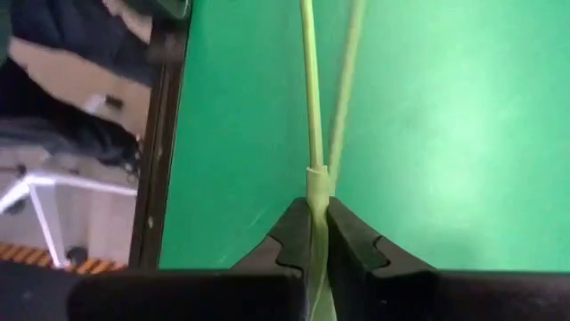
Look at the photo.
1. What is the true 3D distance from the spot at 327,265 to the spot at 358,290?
Approximately 3.0 cm.
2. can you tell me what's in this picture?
black gripper fingers are holding a thin, pale green stem-like object over a green surface, with part of the floor and a white-legged piece of furniture visible off to the left.
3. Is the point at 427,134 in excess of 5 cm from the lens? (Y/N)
Y.
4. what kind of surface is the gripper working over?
it's over a smooth, shiny green surface with a dark edge.
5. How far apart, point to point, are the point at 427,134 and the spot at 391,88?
Close to 2.8 cm.
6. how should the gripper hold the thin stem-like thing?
gently, so it doesn't bend or get crushed
